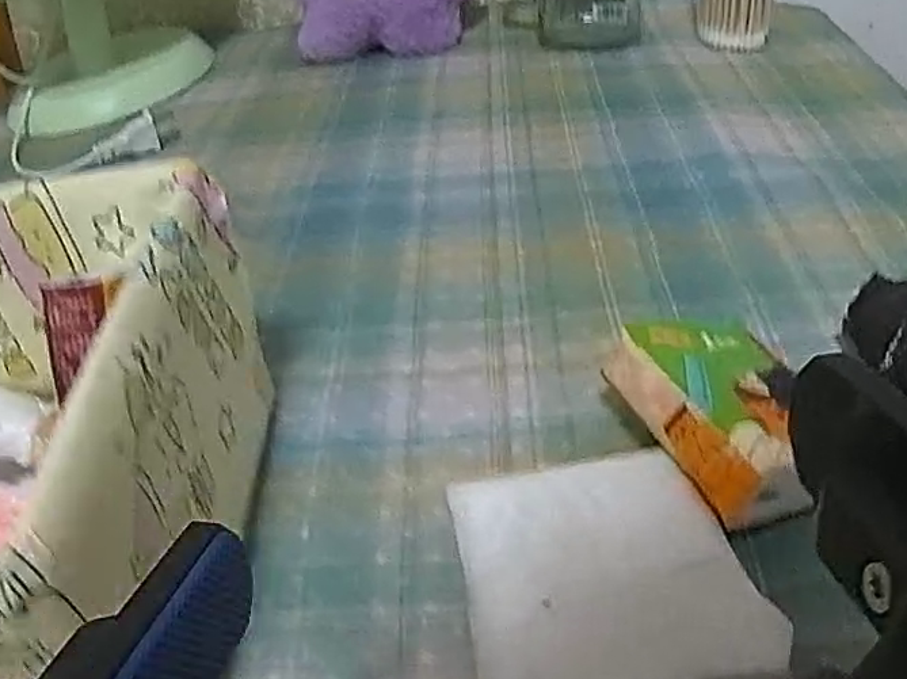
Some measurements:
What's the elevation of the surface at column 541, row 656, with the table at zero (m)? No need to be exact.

Measured up from the table, the surface at column 541, row 656 is at 0.02 metres.

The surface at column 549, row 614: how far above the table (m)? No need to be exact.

The surface at column 549, row 614 is 0.02 metres above the table.

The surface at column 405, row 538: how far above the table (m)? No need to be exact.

The surface at column 405, row 538 is 0.00 metres above the table.

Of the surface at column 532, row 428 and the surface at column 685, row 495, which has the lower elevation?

The one that's lower is the surface at column 532, row 428.

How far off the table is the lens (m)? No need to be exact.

The lens's height over the table is 0.20 metres.

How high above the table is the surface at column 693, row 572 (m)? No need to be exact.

Measured up from the table, the surface at column 693, row 572 is at 0.03 metres.

